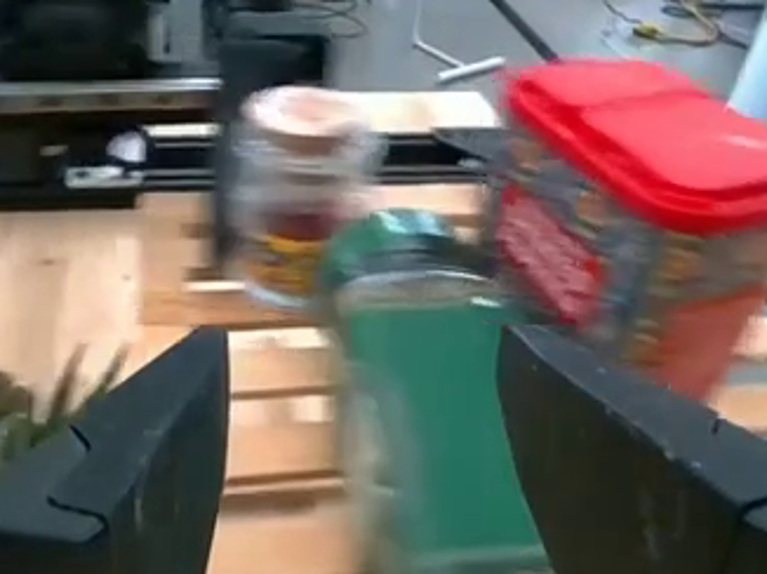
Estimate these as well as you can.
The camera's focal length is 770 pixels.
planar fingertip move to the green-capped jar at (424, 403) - Right: 15mm; down: 26mm
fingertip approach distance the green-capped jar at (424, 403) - 31mm
